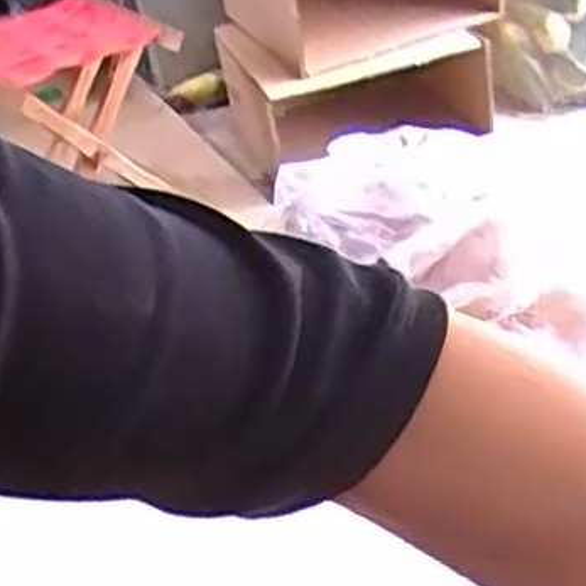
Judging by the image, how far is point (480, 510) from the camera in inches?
11.80

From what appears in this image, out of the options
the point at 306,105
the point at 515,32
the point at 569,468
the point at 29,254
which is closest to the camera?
the point at 29,254

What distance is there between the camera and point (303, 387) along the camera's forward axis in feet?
0.962

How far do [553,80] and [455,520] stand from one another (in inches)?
66.18

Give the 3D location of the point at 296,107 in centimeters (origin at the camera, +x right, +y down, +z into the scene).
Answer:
(0.6, -29.4, 168.0)

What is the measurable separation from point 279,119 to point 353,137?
7.78 inches

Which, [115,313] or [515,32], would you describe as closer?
[115,313]

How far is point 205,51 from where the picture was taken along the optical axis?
201.9 centimetres

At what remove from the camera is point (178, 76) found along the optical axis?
6.809 feet

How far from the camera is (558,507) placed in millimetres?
287

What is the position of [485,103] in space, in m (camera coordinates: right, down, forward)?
(0.303, -0.298, 1.654)

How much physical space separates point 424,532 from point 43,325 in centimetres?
14.0

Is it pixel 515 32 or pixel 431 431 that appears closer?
pixel 431 431

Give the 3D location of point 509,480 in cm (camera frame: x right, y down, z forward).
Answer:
(6.0, 5.2, 29.4)

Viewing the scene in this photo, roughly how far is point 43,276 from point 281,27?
151.3 centimetres

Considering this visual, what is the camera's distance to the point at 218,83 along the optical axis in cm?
203.4

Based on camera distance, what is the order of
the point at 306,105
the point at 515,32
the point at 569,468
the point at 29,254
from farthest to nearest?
the point at 515,32 > the point at 306,105 > the point at 569,468 > the point at 29,254

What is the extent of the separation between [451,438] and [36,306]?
12.2cm

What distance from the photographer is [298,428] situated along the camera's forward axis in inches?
11.59

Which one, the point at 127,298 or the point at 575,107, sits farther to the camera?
the point at 575,107

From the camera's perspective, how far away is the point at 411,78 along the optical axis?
1.737 m

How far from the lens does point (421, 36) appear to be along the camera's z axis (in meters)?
1.848
